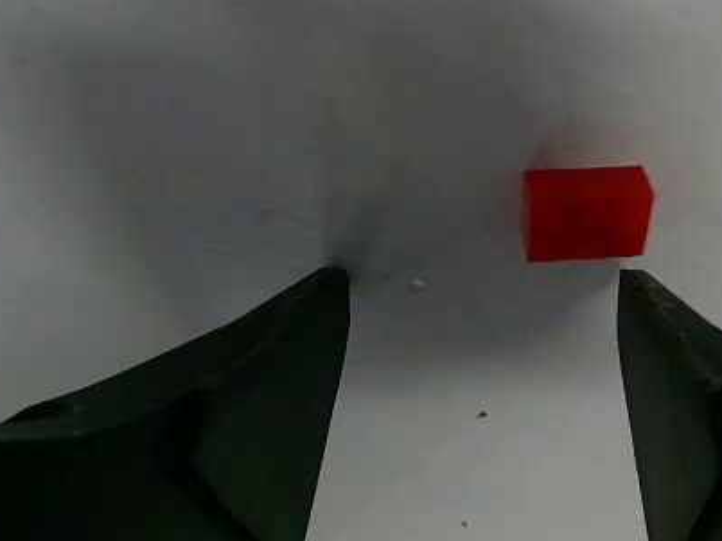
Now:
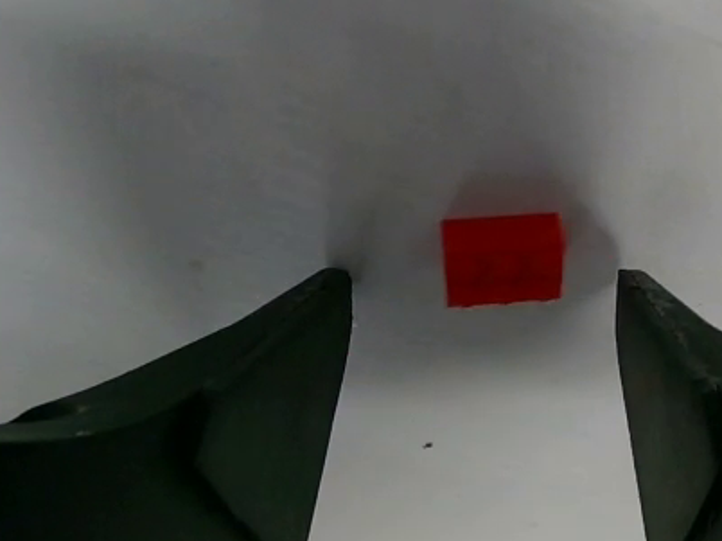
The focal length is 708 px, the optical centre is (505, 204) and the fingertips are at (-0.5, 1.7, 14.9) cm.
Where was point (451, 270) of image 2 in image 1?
[534, 224]
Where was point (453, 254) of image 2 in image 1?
[536, 206]
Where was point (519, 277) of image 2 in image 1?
[604, 230]
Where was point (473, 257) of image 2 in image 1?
[557, 210]
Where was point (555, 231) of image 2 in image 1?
[638, 185]
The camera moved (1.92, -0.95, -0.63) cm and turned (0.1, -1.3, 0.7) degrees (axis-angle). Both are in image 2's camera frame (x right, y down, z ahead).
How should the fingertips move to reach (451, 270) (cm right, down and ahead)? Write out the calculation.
Match in image 1: (534, 224)
Lens distortion: small
With the camera's turn undone = (534, 224) rotated by (-0.1, 1.3, -0.7) degrees = (550, 225)
Parallax in x = 550 - 451 = 99 px
Pixels from centre = 550 - 505 = 45 px
Depth = (focal length * move right - pixels from centre * move ahead) / parallax = (708 * 1.92 - 45 * (-0.63)) / 99 = (1359.36 - (-28.35)) / 99 = 1387.71 / 99 = 14.0 cm
Right of the camera = (x - centre x) * depth / focal length = (451 - 505) * 14.0 / 708 = -1.1 cm
Down from the camera = (y - centre y) * depth / focal length = (270 - 204) * 14.0 / 708 = 1.3 cm
Offset = (right, down, depth) - fingertips = (-1.1, 1.3, 14.0) - (-0.5, 1.7, 14.9) = (-0.6, -0.4, -0.9) cm
Would closing now pinch that exact spot? yes
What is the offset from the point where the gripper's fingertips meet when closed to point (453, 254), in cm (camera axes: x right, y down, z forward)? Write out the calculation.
Match in image 1: (536, 206)
Lens distortion: small
With the camera's turn undone = (536, 206) rotated by (-0.1, 1.3, -0.7) degrees = (552, 207)
Parallax in x = 552 - 453 = 99 px
Pixels from centre = 552 - 505 = 47 px
Depth = (focal length * move right - pixels from centre * move ahead) / parallax = (708 * 1.92 - 47 * (-0.63)) / 99 = (1359.36 - (-29.61)) / 99 = 1388.97 / 99 = 14.0 cm
Right of the camera = (x - centre x) * depth / focal length = (453 - 505) * 14.0 / 708 = -1.0 cm
Down from the camera = (y - centre y) * depth / focal length = (254 - 204) * 14.0 / 708 = 1.0 cm
Offset = (right, down, depth) - fingertips = (-1.0, 1.0, 14.0) - (-0.5, 1.7, 14.9) = (-0.5, -0.7, -0.9) cm
Would closing now pinch that exact spot? maybe
